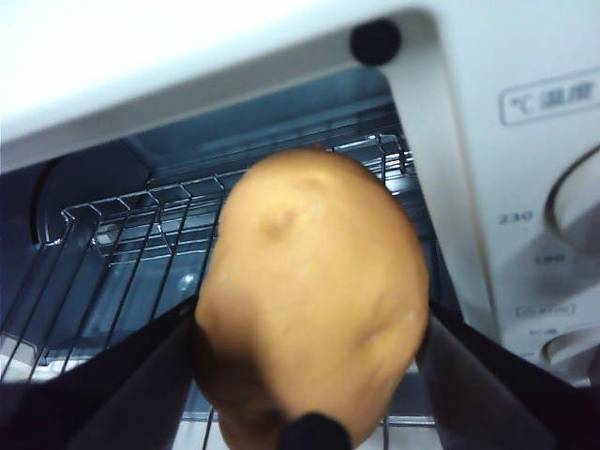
Q: Estimate the real-world distance between pixel (307, 247) and pixel (566, 295). (Unit: cm)
A: I get 6.8cm.
Q: How far does pixel (434, 97) sit from pixel (514, 323)? (Unit: cm)
A: 8.1cm
Q: Farther one, pixel (322, 218) or pixel (425, 431)?
A: I'd go with pixel (425, 431).
Q: Along the viewing direction, how far away is pixel (307, 247)? (Unit: cm)
A: About 9.1cm from the camera.
Q: What distance is pixel (514, 323) from the camera at? (Unit: cm)
A: It's roughly 11.8cm from the lens.
Q: depth of pixel (94, 57)
(Unit: cm)
A: 6.6cm or so.
